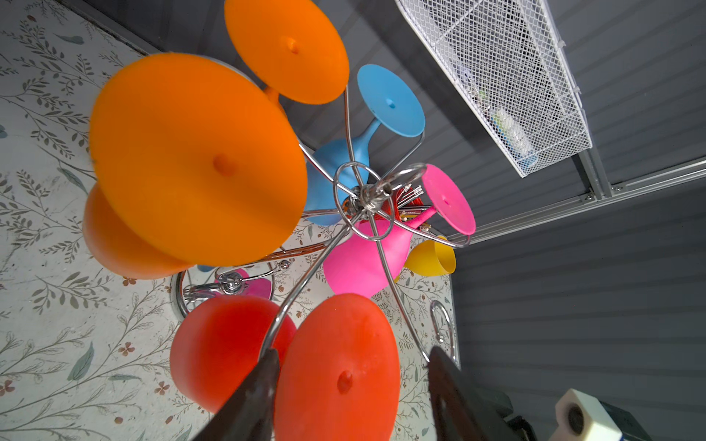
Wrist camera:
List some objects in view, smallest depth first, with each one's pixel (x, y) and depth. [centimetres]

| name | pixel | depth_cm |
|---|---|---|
| orange plastic wine glass | [193, 157] | 9.1 |
| orange plastic wine glass | [292, 46] | 15.1 |
| blue plastic wine glass | [393, 105] | 22.9 |
| yellow cup | [430, 258] | 54.5 |

